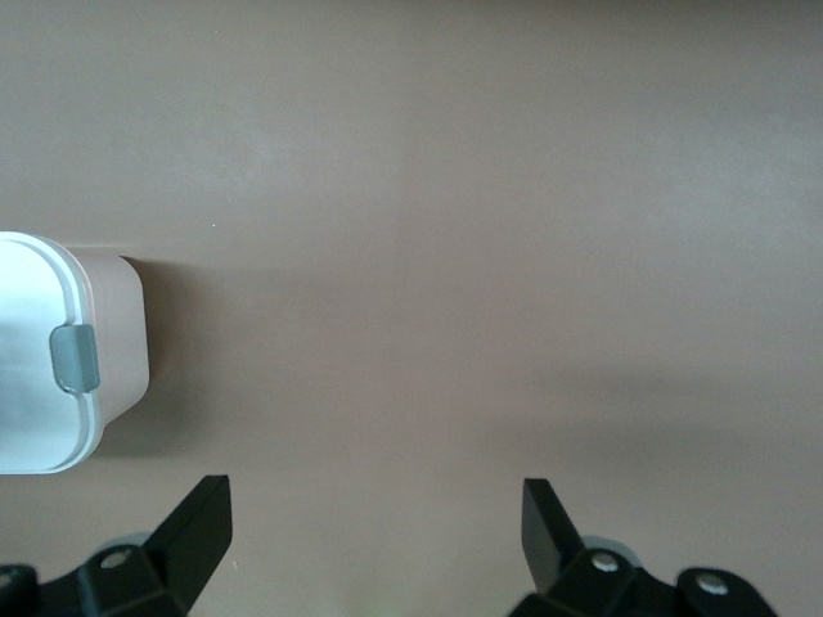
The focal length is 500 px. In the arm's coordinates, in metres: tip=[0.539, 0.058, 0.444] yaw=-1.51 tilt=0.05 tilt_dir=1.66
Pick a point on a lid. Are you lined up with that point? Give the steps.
Lid: pixel (49, 375)
Going straight down, the gripper lands at: (422, 317)
Error right in the image ≈ -0.342 m
Error up in the image ≈ -0.032 m
Image right, in the arm's axes = (cos(yaw), sin(yaw)) = (cos(-1.51), sin(-1.51)) = (0.061, -0.998)
Image up, in the arm's axes = (-sin(yaw), cos(yaw)) = (0.998, 0.061)
Move = error right · image right + error up · image up = -0.342 · (0.061, -0.998) + (-0.032) · (0.998, 0.061) = (-0.053, 0.339) m
Goal = tip + move = (0.539, 0.058) + (-0.053, 0.339) = (0.486, 0.397) m
Distance to move = √((-0.053)² + 0.339²) = 0.343 m
Lined up (within 0.02 m)? 0.343 ≥ 0.02, so no
